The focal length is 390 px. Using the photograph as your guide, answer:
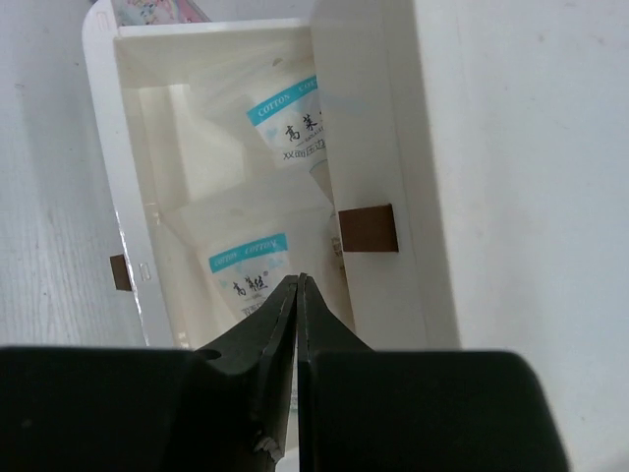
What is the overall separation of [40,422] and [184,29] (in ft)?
0.691

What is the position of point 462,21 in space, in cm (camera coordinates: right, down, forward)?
(5.4, -8.0, 13.8)

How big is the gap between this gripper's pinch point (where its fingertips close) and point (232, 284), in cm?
8.4

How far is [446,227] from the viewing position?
0.127 metres

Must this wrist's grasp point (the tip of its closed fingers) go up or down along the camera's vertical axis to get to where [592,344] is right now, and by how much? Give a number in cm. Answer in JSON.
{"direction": "down", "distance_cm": 2.6}

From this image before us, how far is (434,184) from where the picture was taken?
0.127m

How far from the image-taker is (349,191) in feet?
0.621

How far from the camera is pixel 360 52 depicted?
0.159 m

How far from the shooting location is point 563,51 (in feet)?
0.496

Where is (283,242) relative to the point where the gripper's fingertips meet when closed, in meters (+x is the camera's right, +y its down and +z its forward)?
(-0.010, -0.016, 0.056)

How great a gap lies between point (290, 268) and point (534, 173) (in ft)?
0.395

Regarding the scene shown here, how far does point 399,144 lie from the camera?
142mm

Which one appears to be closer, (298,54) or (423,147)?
(423,147)

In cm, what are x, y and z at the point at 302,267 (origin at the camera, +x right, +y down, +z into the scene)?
(-0.7, 1.4, 20.5)

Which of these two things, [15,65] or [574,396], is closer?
[574,396]

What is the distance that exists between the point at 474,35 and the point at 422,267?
3.43 inches

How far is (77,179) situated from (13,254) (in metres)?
0.075

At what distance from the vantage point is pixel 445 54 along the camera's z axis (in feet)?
0.409

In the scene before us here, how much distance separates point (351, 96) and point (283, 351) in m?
0.130

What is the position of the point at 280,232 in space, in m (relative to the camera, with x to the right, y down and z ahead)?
(-0.018, -0.005, 0.206)

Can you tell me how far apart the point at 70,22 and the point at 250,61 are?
19.1 centimetres

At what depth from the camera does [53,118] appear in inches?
11.94

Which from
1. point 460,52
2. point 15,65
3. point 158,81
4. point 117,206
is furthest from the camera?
point 15,65

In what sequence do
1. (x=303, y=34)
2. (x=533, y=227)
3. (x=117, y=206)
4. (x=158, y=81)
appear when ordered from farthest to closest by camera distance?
(x=158, y=81) > (x=303, y=34) > (x=117, y=206) > (x=533, y=227)

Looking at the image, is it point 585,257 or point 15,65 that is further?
point 15,65

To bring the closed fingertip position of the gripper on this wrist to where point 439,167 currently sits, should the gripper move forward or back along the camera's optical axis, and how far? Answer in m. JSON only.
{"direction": "back", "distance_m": 0.023}

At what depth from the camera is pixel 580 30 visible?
0.153 metres
